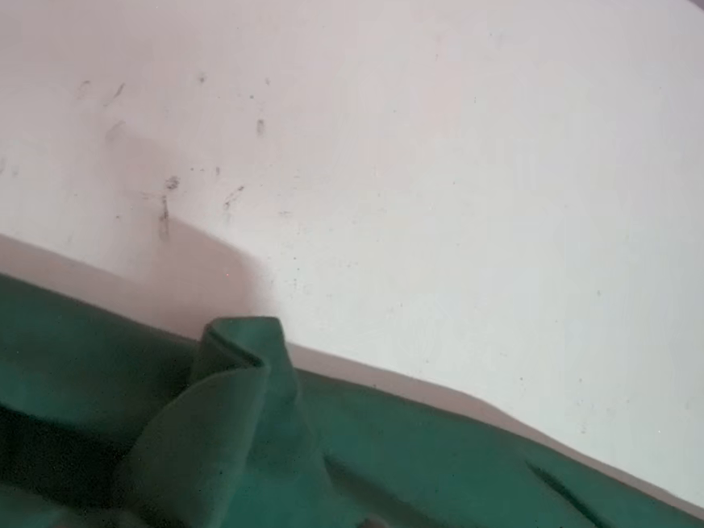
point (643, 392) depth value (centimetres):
33.1
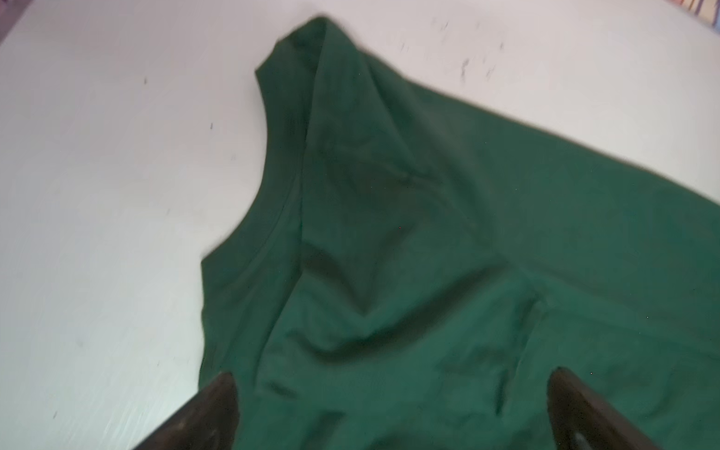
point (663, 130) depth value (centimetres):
29.7
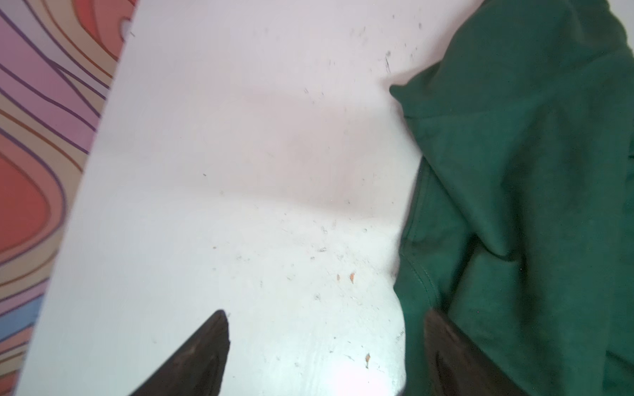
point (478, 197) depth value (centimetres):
20.2
